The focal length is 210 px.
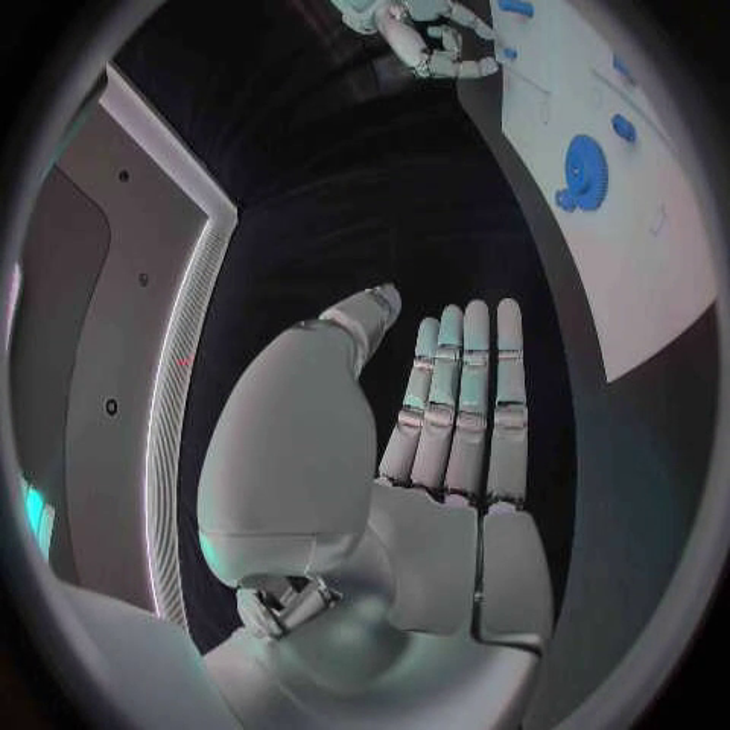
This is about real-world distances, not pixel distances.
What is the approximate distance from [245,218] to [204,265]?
41.0 cm

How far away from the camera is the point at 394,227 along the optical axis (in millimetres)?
795

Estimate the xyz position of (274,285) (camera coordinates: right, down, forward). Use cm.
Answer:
(-46.6, -32.5, 95.3)

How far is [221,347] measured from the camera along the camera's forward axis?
100.5 centimetres

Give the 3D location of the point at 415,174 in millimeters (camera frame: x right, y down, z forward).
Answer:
(228, -734, 820)

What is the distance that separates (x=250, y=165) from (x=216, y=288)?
69.5 cm

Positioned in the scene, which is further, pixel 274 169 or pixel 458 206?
pixel 274 169

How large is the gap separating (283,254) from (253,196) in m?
0.708

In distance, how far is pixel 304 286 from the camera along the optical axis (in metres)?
0.880

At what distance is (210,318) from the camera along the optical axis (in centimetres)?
110.5

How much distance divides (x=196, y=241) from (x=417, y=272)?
4.632 feet

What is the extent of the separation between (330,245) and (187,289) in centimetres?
97.4

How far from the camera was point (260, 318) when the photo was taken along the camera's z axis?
93.8 cm

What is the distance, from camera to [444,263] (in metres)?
0.692

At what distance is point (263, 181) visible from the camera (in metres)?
1.109

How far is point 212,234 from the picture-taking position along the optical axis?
110.7cm

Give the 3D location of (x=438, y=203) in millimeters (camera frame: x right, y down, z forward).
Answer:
(299, -553, 752)

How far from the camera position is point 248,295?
1.010 metres

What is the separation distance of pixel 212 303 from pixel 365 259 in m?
1.077

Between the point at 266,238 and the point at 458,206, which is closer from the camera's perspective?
the point at 458,206
